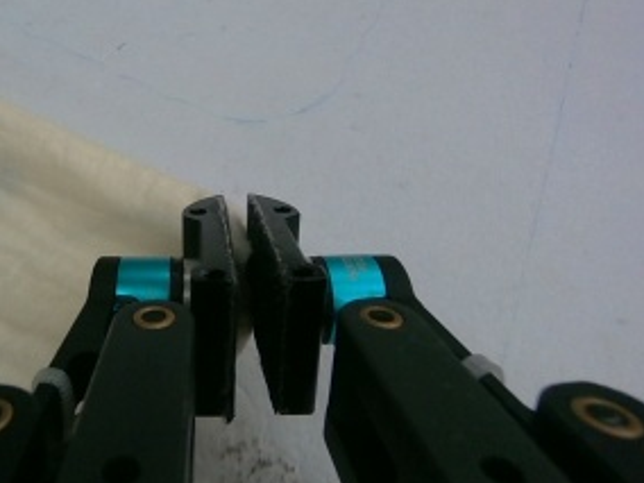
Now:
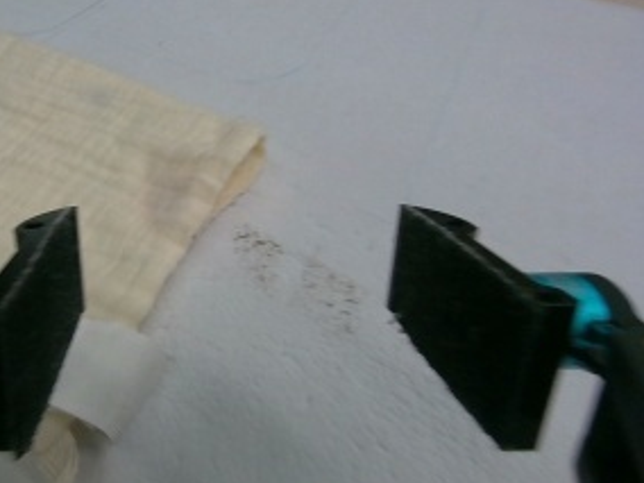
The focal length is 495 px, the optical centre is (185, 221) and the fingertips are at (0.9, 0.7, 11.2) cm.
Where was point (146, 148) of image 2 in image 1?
[71, 284]
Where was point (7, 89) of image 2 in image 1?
out of view
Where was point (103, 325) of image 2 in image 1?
out of view
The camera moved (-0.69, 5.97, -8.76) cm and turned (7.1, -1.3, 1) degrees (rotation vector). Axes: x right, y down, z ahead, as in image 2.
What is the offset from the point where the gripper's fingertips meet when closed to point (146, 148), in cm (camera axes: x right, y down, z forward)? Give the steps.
In image 1: (71, 284)
Lens distortion: small
With the camera's turn undone = (71, 284) rotated by (-7.1, 1.3, -1) degrees = (82, 349)
Parallax in y = 349 − 148 = 201 px
Pixels from centre = 349 − 221 = 128 px
Depth = (focal length × move down − pixels from centre × move ahead) ÷ parallax = (495 × 5.97 − 128 × (-8.76)) ÷ 201 = (2955.15 − (-1121.28)) ÷ 201 = 4076.43 ÷ 201 = 20.3 cm
Right of the camera = (x − centre x) × depth ÷ focal length = (146 − 185) × 20.3 ÷ 495 = -1.6 cm
Down from the camera = (y − centre y) × depth ÷ focal length = (148 − 221) × 20.3 ÷ 495 = -3.0 cm
From the fingertips = (right, down, depth) − fingertips = (-1.6, -3.0, 20.3) − (0.9, 0.7, 11.2) = (-2.5, -3.7, 9.1) cm
Between the fingers? no
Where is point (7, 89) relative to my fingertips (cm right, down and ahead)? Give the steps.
In image 1: out of view, so can't triangulate
Estimated depth ≈ 22.8 cm
Right of the camera = (x − centre x) × depth ÷ focal length = (7 − 185) × 22.8 ÷ 495 = -8.2 cm
Down from the camera = (y − centre y) × depth ÷ focal length = (89 − 221) × 22.8 ÷ 495 = -6.1 cm
From the fingertips = (right, down, depth) − fingertips = (-8.2, -6.1, 22.8) − (0.9, 0.7, 11.2) = (-9.1, -6.8, 11.6) cm
Between the fingers? no
